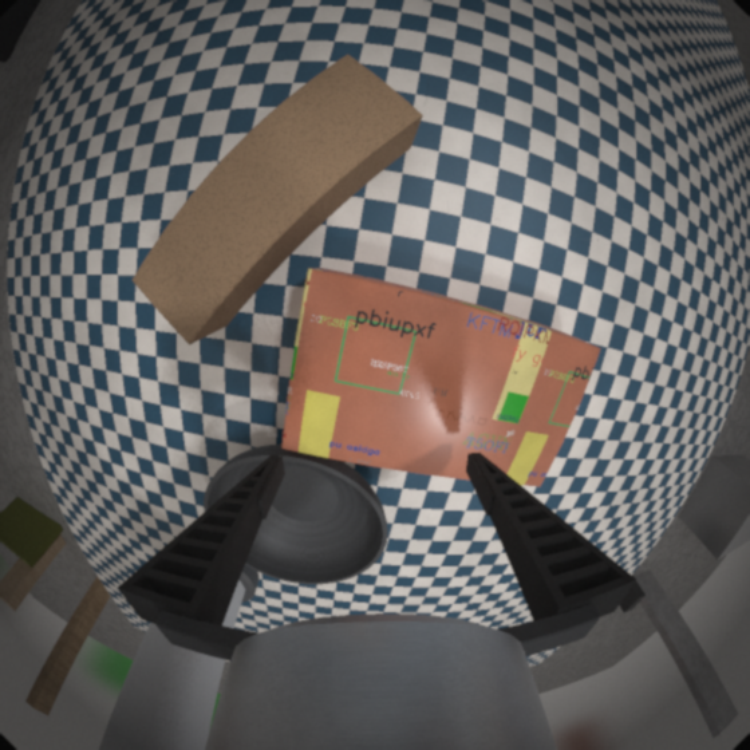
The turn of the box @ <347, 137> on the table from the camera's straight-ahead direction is 50°.
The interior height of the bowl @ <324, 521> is 4 cm.
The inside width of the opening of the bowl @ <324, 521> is 12 cm.
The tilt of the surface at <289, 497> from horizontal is 0°.
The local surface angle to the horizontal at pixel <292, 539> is 33°.
